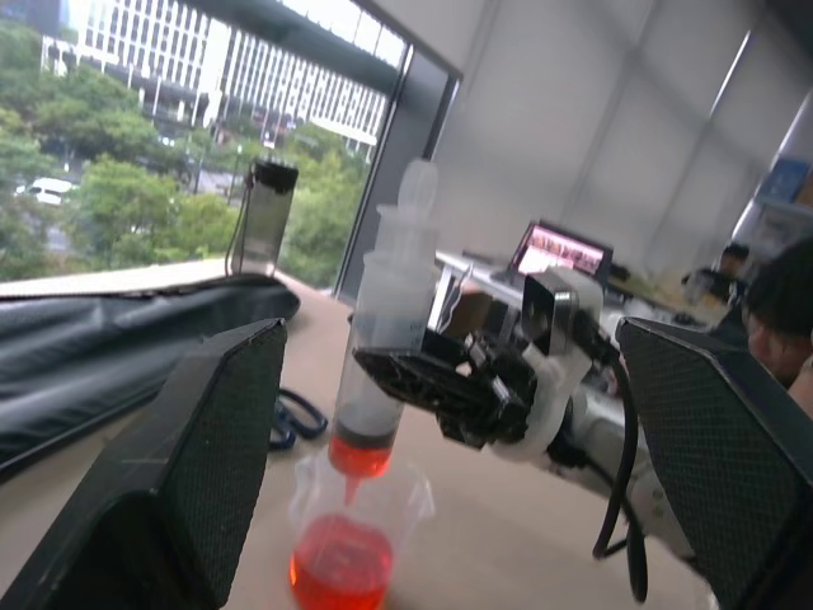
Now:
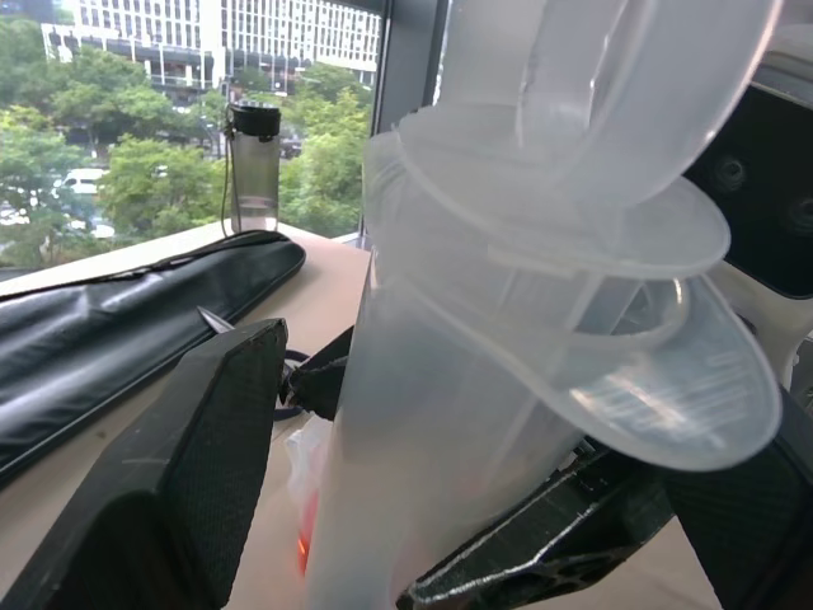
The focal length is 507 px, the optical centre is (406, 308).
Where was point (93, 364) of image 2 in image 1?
[104, 373]
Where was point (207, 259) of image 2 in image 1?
[211, 293]
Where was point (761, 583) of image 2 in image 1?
on the gripper
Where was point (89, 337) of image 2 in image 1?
[101, 347]
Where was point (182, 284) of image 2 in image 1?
[188, 311]
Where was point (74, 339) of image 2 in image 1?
[87, 347]
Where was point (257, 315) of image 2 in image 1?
hidden
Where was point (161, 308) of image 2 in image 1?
[167, 329]
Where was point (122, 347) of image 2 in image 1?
[131, 361]
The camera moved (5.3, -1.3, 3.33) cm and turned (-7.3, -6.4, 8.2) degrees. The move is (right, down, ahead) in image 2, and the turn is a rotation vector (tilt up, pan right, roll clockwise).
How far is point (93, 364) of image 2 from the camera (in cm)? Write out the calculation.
Match in image 1: (104, 373)
Lens distortion: small
Without the rotation = (104, 373) rotated by (7.3, 6.4, -8.2) degrees = (186, 342)
Shift in x = 186 - 93 = 93 px
Pixels from centre = 186 - 406 = -220 px
Depth = (focal length * move right - pixels from centre * move ahead) / shift = (507 * 5.3 - (-220) * 3.33) / 93 = (2687.1 - (-732.6)) / 93 = 3419.7 / 93 = 36.8 cm
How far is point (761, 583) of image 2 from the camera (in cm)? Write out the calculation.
Match in image 1: it moves with the camera, so can't triangulate
Estimated depth ~ 6.4 cm
